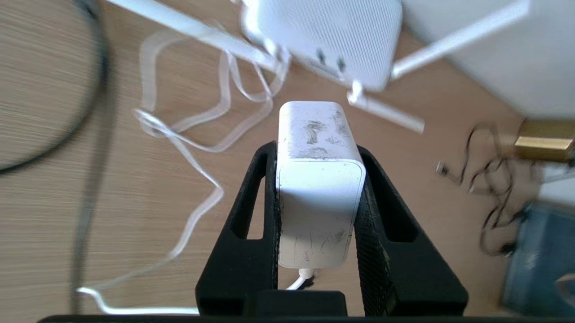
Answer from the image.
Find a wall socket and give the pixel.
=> not visible
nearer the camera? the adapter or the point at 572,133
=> adapter
